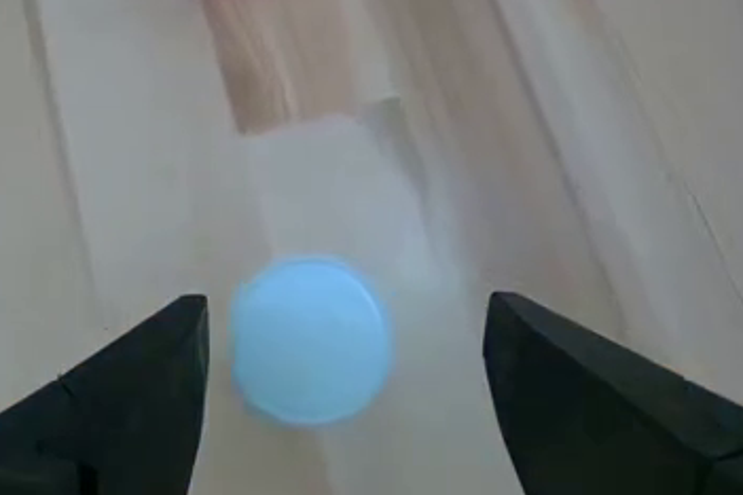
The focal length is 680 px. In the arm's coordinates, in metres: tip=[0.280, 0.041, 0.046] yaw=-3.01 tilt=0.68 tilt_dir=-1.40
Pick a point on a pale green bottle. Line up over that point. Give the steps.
Pale green bottle: at (312, 337)
Spot straight below the gripper: (352, 320)
Offset right in the picture ~ -0.007 m
Offset up in the picture ~ -0.004 m
Picture right, in the arm's axes = (cos(yaw), sin(yaw)) = (cos(-3.01), sin(-3.01)) = (-0.991, -0.131)
Picture up, in the arm's axes = (-sin(yaw), cos(yaw)) = (0.131, -0.991)
Move = offset right * picture right + offset up * picture up = -0.007 * (-0.991, -0.131) + (-0.004) * (0.131, -0.991) = (0.006, 0.005) m
New position = tip + move = (0.280, 0.041) + (0.006, 0.005) = (0.286, 0.046) m
Distance to move = sqrt(0.006**2 + 0.005**2) = 0.008 m
Lined up already (within 0.02 m)? 0.008 < 0.02, so yes
